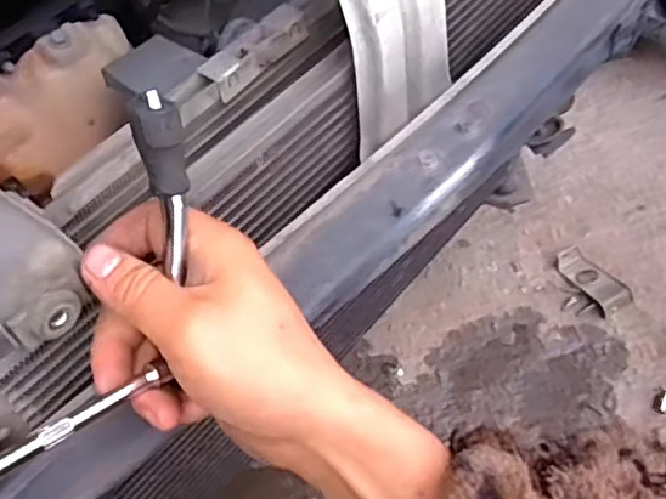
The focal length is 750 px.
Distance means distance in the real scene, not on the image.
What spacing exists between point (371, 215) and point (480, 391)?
23.09 inches

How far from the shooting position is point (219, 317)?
0.29 metres

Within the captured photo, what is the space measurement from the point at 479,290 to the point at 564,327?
4.65 inches

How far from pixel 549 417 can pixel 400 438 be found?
70.7cm

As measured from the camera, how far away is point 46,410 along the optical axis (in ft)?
1.20

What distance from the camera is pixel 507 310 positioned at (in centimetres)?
103.4

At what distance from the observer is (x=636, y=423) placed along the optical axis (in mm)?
937

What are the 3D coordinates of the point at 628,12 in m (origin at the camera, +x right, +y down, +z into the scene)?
(0.219, -0.176, 0.563)

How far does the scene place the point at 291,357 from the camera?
28.7cm

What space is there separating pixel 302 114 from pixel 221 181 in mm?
65

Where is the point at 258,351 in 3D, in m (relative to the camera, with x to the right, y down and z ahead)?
(-0.029, 0.038, 0.284)

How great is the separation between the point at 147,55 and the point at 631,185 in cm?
88.3

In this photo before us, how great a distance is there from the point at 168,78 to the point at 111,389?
19.5cm

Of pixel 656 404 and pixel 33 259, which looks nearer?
pixel 33 259

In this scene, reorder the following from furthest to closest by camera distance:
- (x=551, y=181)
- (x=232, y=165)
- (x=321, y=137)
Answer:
(x=551, y=181)
(x=321, y=137)
(x=232, y=165)

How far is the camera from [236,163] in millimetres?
391

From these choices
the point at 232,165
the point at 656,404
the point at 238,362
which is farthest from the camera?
the point at 656,404

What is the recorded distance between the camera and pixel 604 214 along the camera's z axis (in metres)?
1.10

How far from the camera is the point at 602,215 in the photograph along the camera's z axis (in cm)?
110.0

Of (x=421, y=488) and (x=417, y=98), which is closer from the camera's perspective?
(x=421, y=488)

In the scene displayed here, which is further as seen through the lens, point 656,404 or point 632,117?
point 632,117

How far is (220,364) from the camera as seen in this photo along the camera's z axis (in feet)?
0.92

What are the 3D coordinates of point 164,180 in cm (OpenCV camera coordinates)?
(-7.0, -2.9, 30.8)
